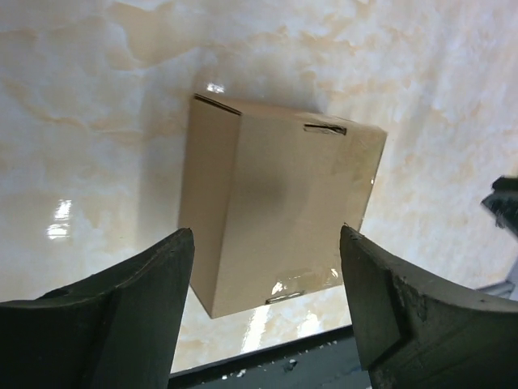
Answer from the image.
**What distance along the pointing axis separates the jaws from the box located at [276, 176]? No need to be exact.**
I'd say 3 centimeters.

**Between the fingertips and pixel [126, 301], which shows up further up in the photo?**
The fingertips are further up in the photo.

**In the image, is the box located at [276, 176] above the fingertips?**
Yes.

